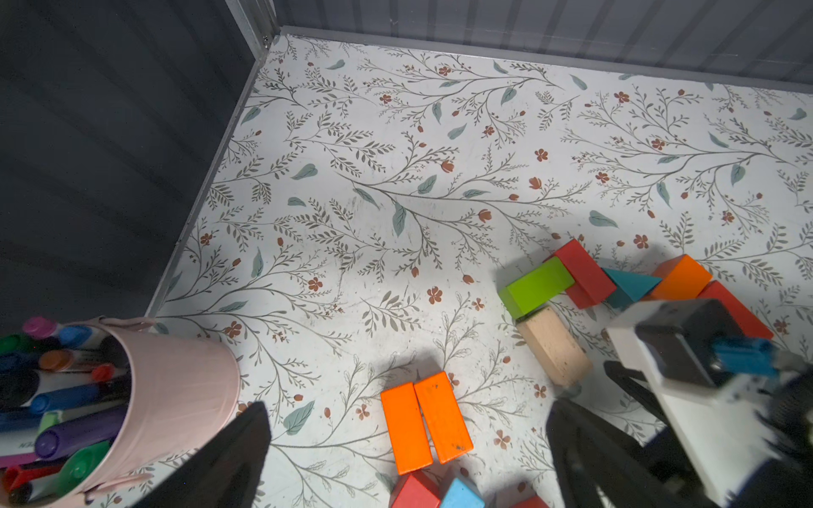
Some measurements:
Measured across, the orange brick near <433, 390> comes to 2.9 centimeters.
From where the picture was taken, the orange brick near <433, 390> is about 24.2 centimeters away.
